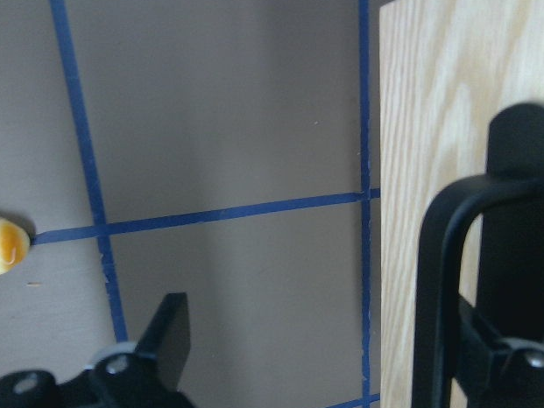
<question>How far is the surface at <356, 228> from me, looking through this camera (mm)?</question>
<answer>429 millimetres</answer>
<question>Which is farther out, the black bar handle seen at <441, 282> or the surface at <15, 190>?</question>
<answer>The surface at <15, 190></answer>
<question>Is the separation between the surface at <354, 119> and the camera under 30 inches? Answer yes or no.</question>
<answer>Yes</answer>
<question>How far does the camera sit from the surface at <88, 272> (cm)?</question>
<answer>36.2 centimetres</answer>
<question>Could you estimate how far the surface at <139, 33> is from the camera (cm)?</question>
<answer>33.8 centimetres</answer>
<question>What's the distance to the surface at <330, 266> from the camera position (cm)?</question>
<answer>42.9 centimetres</answer>
